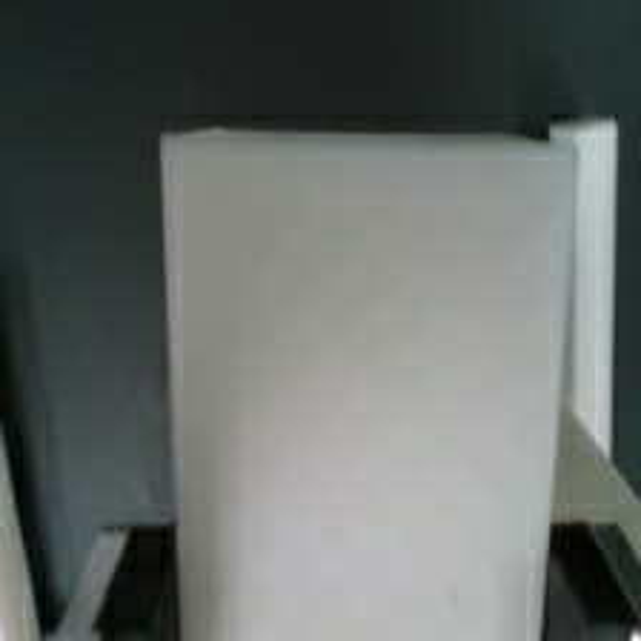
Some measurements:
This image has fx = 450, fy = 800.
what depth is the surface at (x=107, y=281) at 272 millimeters
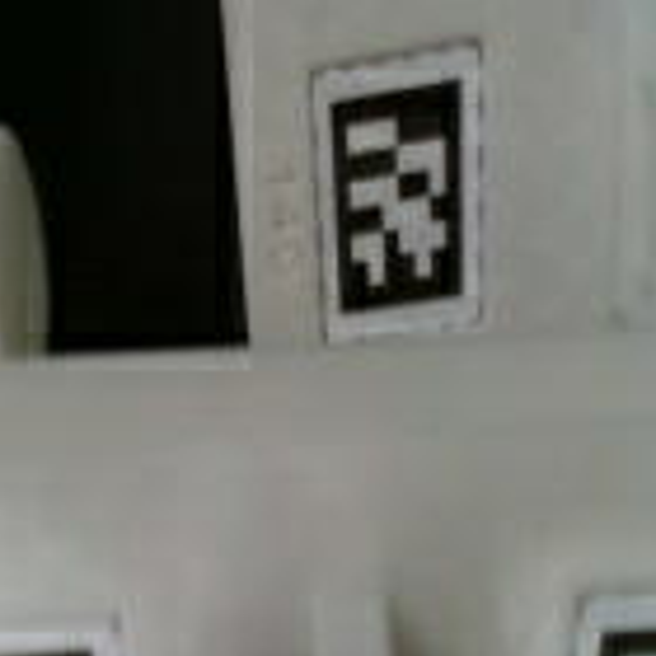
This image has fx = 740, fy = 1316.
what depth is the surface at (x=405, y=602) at 75 millimeters
